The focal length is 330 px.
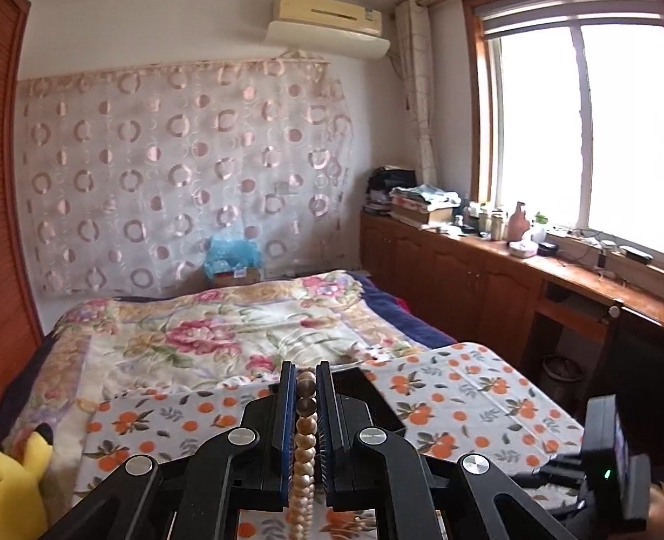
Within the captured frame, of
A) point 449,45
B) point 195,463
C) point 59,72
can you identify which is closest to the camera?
point 195,463

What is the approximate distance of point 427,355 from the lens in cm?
56.4

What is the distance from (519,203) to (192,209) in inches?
76.43

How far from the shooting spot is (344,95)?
2.187 m

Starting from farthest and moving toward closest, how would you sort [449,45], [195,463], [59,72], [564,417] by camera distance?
[449,45] > [59,72] > [564,417] > [195,463]

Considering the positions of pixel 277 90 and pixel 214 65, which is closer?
pixel 214 65

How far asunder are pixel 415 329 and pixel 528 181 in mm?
1285

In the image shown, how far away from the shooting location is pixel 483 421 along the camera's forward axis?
0.403m

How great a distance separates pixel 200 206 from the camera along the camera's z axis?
2007 millimetres

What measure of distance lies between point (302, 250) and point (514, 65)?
1990mm

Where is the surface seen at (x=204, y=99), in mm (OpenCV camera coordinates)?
(-780, -1099, 1798)

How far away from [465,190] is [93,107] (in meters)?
2.461

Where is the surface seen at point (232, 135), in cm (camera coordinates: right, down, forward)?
(-62.3, -87.6, 195.8)

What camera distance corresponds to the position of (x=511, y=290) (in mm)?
1397

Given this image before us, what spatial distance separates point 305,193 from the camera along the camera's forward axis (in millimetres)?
2262

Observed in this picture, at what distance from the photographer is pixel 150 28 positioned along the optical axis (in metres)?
1.494

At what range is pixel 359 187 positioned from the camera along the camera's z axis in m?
2.445

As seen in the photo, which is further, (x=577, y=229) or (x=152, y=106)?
(x=152, y=106)

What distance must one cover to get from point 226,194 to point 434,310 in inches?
59.18

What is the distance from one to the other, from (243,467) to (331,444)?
0.076ft

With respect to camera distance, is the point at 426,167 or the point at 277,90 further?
the point at 426,167

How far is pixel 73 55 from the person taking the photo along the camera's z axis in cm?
129.6

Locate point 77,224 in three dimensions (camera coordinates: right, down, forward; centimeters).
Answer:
(-158.9, -31.3, 163.0)
